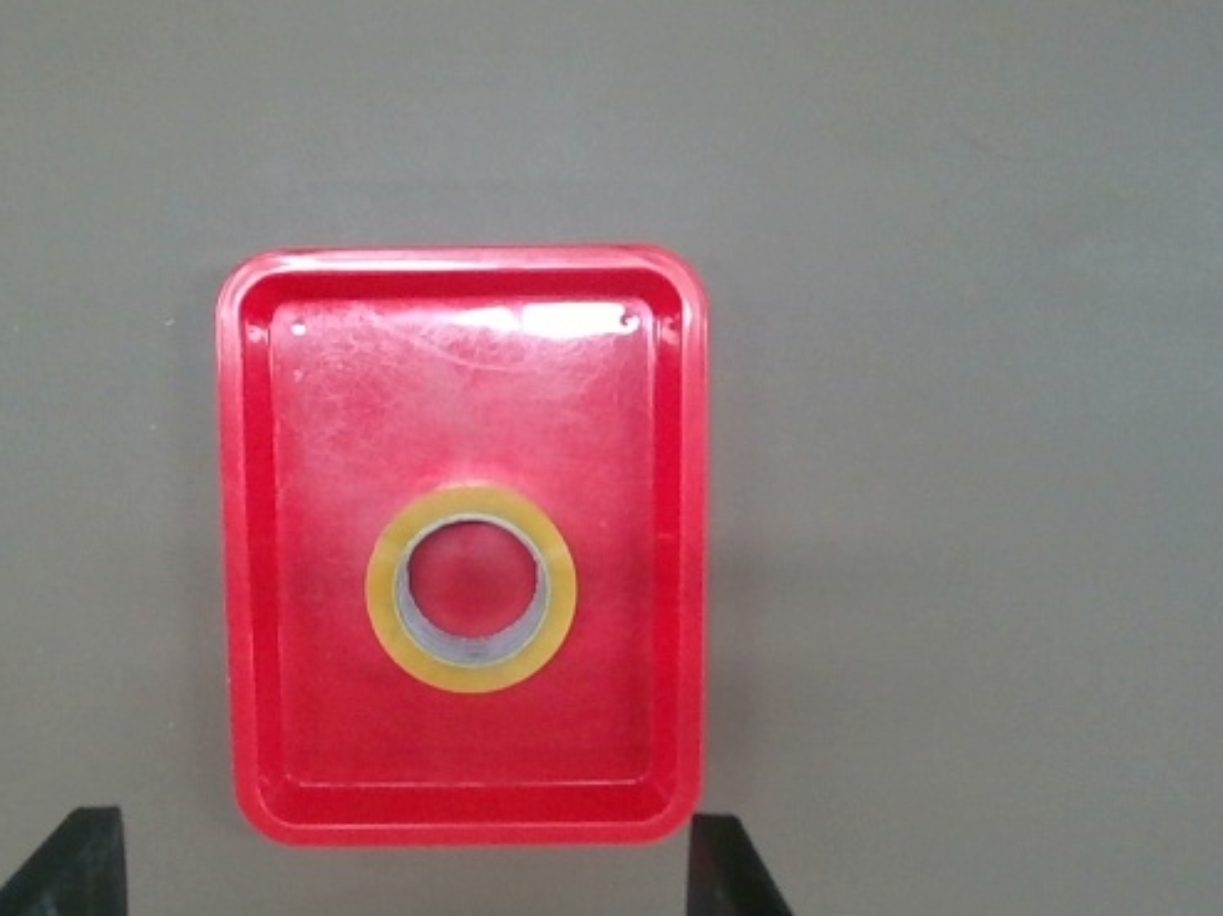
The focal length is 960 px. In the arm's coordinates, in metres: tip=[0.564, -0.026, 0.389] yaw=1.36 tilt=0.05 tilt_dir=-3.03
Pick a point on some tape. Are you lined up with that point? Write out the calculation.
Tape: at (460, 664)
Where the gripper would land: (467, 547)
Offset right in the picture ≈ -0.003 m
Offset up in the picture ≈ -0.058 m
Picture right, in the arm's axes = (cos(yaw), sin(yaw)) = (cos(1.36), sin(1.36)) = (0.209, 0.978)
Picture up, in the arm's axes = (-sin(yaw), cos(yaw)) = (-0.978, 0.209)
Move = offset right × picture right + offset up × picture up = -0.003 × (0.209, 0.978) + (-0.058) × (-0.978, 0.209) = (0.056, -0.015) m
Target = tip + move = (0.564, -0.026) + (0.056, -0.015) = (0.620, -0.041) m
Distance to move = √(0.056² + (-0.015)²) = 0.058 m
Lined up (within 0.02 m)? 0.058 ≥ 0.02, so no
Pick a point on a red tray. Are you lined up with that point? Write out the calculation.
Red tray: at (492, 408)
Where the gripper would land: (467, 547)
Offset right in the picture ≈ 0.016 m
Offset up in the picture ≈ 0.079 m
Picture right, in the arm's axes = (cos(yaw), sin(yaw)) = (cos(1.36), sin(1.36)) = (0.209, 0.978)
Picture up, in the arm's axes = (-sin(yaw), cos(yaw)) = (-0.978, 0.209)
Move = offset right × picture right + offset up × picture up = 0.016 × (0.209, 0.978) + 0.079 × (-0.978, 0.209) = (-0.074, 0.032) m
Target = tip + move = (0.564, -0.026) + (-0.074, 0.032) = (0.490, 0.006) m
Distance to move = √((-0.074)² + 0.032²) = 0.081 m
Lined up (within 0.02 m)? 0.081 ≥ 0.02, so no
